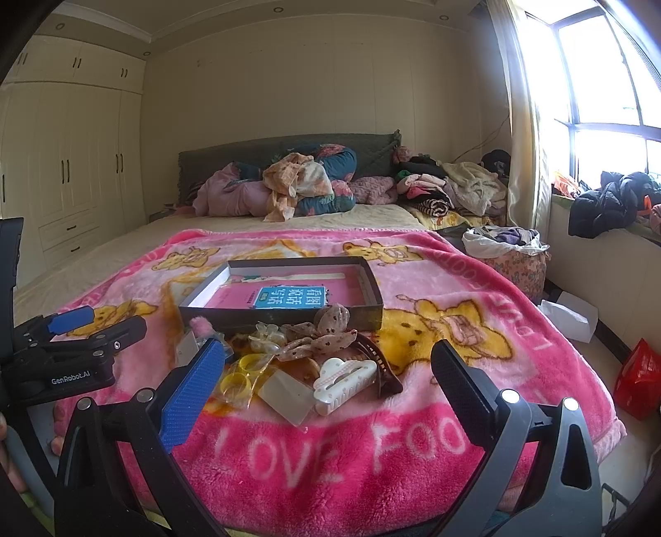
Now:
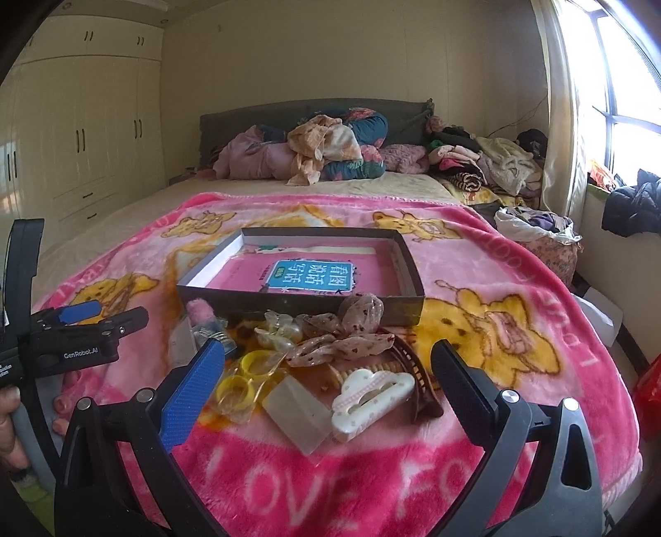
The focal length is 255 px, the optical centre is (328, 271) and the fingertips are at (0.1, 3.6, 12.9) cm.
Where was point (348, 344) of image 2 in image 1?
[322, 340]
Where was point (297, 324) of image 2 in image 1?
[282, 332]
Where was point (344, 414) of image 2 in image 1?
[323, 390]
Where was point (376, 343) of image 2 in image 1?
[343, 337]
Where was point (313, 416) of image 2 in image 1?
[299, 395]
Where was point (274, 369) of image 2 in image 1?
[266, 366]
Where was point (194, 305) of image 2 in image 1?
[196, 321]
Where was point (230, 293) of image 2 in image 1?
[225, 311]
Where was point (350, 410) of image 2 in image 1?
[327, 388]
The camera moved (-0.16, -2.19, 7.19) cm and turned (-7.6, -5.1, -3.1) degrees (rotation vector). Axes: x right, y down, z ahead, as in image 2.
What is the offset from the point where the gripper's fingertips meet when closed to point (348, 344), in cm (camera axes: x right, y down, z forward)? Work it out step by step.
In image 1: (322, 340)
Lens distortion: small
With the camera's turn undone = (322, 340) rotated by (7.6, 5.1, 3.1) degrees = (342, 305)
Shift in y = 305 - 344 = -39 px
Pixels from centre = 305 - 271 = 34 px
Depth = (focal length · move down - pixels from centre · move ahead) / shift = (255 · (-2.19) - 34 · 7.19) / (-39) = (-558.45 - 244.46) / (-39) = -802.91 / (-39) = 20.6 cm
Right of the camera ≈ 1.7 cm
Down from the camera ≈ 6.1 cm
Offset = (right, down, depth) - fingertips = (1.7, 6.1, 20.6) - (0.1, 3.6, 12.9) = (1.6, 2.5, 7.7) cm
Between the fingers? no
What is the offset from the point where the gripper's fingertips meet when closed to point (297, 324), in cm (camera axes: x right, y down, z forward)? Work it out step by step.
In image 1: (282, 332)
Lens distortion: small
With the camera's turn undone = (282, 332) rotated by (7.6, 5.1, 3.1) degrees = (304, 295)
Shift in y = 295 - 324 = -29 px
Pixels from centre = 295 - 271 = 24 px
Depth = (focal length · move down - pixels from centre · move ahead) / shift = (255 · (-2.19) - 24 · 7.19) / (-29) = (-558.45 - 172.56) / (-29) = -731.01 / (-29) = 25.2 cm
Right of the camera ≈ -3.2 cm
Down from the camera ≈ 5.4 cm
Offset = (right, down, depth) - fingertips = (-3.2, 5.4, 25.2) - (0.1, 3.6, 12.9) = (-3.3, 1.8, 12.3) cm
Between the fingers? no
